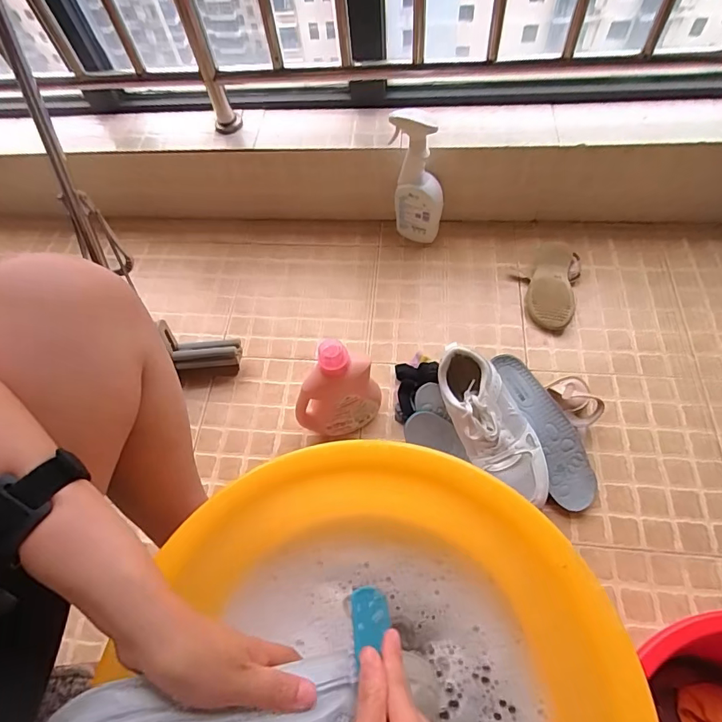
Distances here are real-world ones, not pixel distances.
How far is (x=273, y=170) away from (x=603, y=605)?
2.987 feet

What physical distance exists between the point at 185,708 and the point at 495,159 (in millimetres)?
949

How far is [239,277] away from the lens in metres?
0.984

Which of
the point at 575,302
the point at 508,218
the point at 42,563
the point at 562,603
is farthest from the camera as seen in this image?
the point at 508,218

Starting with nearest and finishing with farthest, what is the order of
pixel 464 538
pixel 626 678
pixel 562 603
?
pixel 626 678, pixel 562 603, pixel 464 538

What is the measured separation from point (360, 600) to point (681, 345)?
2.636 feet

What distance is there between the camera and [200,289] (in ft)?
3.246

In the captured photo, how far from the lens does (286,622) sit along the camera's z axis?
16.59 inches

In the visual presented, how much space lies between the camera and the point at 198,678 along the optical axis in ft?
0.897

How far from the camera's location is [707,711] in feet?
1.822

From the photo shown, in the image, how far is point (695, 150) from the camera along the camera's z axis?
33.02 inches

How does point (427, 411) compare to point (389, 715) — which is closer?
point (389, 715)

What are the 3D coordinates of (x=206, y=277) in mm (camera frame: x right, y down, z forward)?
(-340, -184, 999)

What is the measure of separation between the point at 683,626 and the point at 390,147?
0.862 meters

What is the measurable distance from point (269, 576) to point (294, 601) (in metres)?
0.034

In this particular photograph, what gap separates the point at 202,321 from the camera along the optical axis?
94.2 cm

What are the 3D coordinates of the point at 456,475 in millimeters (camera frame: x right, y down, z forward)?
(83, 99, 392)

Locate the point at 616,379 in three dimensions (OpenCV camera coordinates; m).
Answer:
(0.466, 0.033, 0.827)

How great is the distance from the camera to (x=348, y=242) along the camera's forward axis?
1014 millimetres

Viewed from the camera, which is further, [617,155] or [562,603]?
[617,155]

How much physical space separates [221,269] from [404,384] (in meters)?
0.494

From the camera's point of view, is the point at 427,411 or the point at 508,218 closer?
the point at 427,411

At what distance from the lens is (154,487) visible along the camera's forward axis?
45.9 cm
